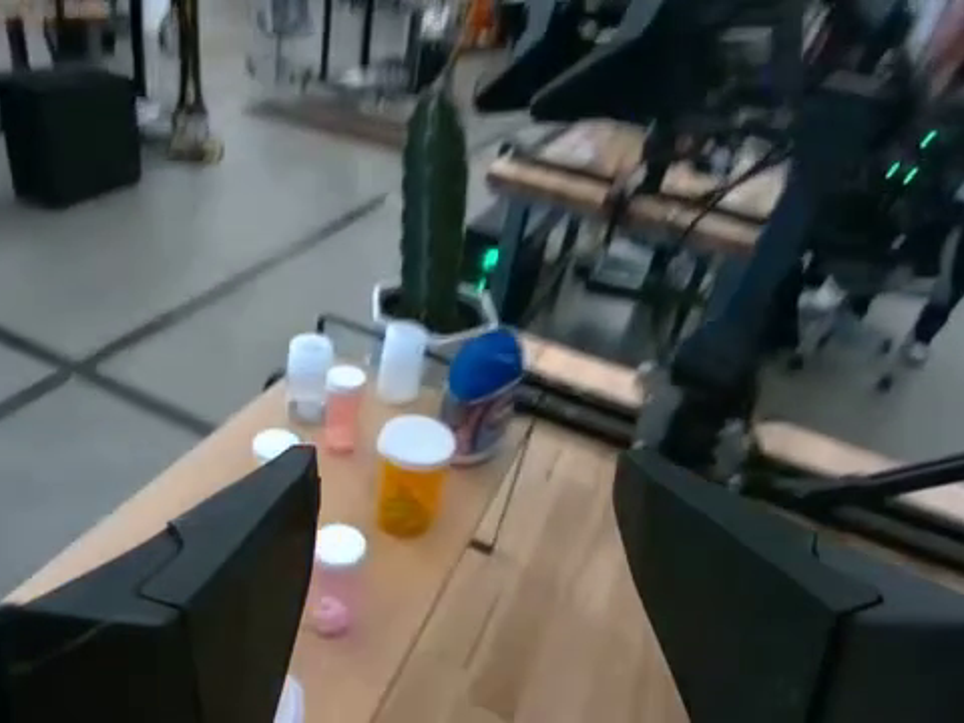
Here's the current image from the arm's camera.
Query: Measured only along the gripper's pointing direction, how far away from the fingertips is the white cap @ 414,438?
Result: Approximately 26.2cm.
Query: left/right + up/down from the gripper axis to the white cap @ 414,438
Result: The gripper should go 1.6cm to the left and 12.1cm down.
